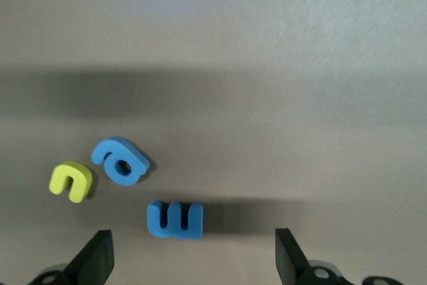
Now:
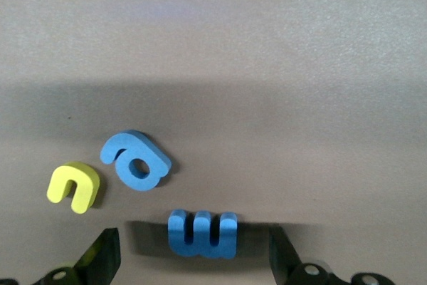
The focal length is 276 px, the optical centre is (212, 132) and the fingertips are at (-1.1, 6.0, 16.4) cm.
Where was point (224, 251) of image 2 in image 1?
[192, 234]
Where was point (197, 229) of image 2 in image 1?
[170, 216]
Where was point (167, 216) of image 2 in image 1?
[146, 204]
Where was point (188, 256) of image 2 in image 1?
[163, 237]
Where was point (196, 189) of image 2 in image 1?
[170, 184]
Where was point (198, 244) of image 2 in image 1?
[171, 228]
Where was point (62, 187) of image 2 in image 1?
[62, 181]
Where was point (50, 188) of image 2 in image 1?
[51, 182]
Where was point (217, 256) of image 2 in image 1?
[187, 237]
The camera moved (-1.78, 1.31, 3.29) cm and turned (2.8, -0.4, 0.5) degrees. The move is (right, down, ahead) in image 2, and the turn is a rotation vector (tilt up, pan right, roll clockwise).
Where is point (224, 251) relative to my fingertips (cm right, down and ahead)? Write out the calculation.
Same point in image 1: (192, 234)
Lens distortion: small
Without the rotation = (192, 234) rotated by (-2.8, 0.4, -0.5) degrees = (195, 250)
Shift in x = 195 − 224 = -29 px
Pixels from centre = 195 − 212 = -17 px
Depth = (focal length × move right − pixels from centre × move ahead) / shift = (276 × (-1.78) − (-17) × 3.29) / (-29) = (-491.28 − (-55.93)) / (-29) = -435.35 / (-29) = 15.0 cm
Right of the camera = (x − centre x) × depth / focal length = (224 − 212) × 15.0 / 276 = 0.7 cm
Down from the camera = (y − centre y) × depth / focal length = (251 − 132) × 15.0 / 276 = 6.5 cm
From the fingertips = (right, down, depth) − fingertips = (0.7, 6.5, 15.0) − (-1.1, 6.0, 16.4) = (1.8, 0.5, -1.4) cm
Between the fingers? yes
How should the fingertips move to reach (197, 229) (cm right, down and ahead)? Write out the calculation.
Same point in image 1: (170, 216)
Lens distortion: small
Without the rotation = (170, 216) rotated by (-2.8, 0.4, -0.5) degrees = (172, 231)
Shift in x = 172 − 197 = -25 px
Pixels from centre = 172 − 212 = -40 px
Depth = (focal length × move right − pixels from centre × move ahead) / shift = (276 × (-1.78) − (-40) × 3.29) / (-25) = (-491.28 − (-131.6)) / (-25) = -359.68 / (-25) = 14.4 cm
Right of the camera = (x − centre x) × depth / focal length = (197 − 212) × 14.4 / 276 = -0.8 cm
Down from the camera = (y − centre y) × depth / focal length = (229 − 132) × 14.4 / 276 = 5.1 cm
From the fingertips = (right, down, depth) − fingertips = (-0.8, 5.1, 14.4) − (-1.1, 6.0, 16.4) = (0.3, -0.9, -2.0) cm
Between the fingers? maybe
